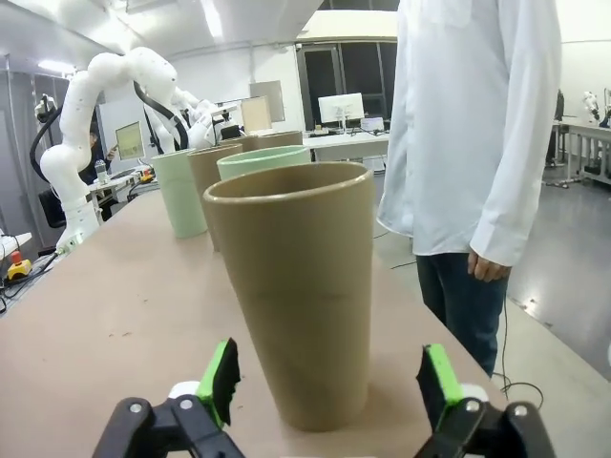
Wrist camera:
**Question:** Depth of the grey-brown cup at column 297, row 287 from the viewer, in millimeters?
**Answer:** The depth is 153 mm.

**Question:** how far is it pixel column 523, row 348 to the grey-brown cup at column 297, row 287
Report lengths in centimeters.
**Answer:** Estimated: 161.4 cm.

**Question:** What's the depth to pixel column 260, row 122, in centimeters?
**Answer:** About 253.6 cm.

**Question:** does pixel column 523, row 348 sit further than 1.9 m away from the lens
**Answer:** No.

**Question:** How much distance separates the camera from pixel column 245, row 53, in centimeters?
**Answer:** Somewhere near 543.9 cm.

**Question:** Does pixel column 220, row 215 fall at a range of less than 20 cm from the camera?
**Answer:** Yes.

